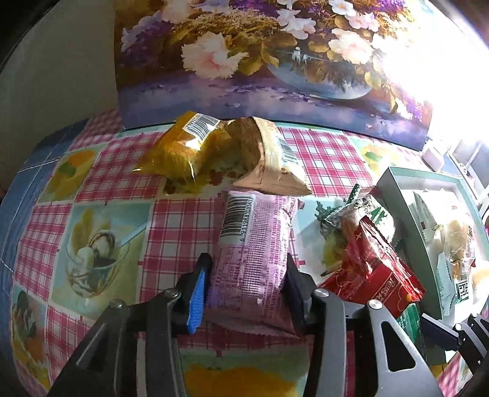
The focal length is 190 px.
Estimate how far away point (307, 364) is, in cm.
9.2
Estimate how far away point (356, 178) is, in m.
0.193
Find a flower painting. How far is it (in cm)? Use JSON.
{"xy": [320, 62], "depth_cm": 18.7}
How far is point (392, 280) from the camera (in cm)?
7.7
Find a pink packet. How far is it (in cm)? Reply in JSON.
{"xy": [245, 301], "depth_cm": 8.6}
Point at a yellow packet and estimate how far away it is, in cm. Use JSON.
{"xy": [197, 137], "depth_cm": 16.1}
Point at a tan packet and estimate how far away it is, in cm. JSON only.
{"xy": [274, 167], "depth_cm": 14.4}
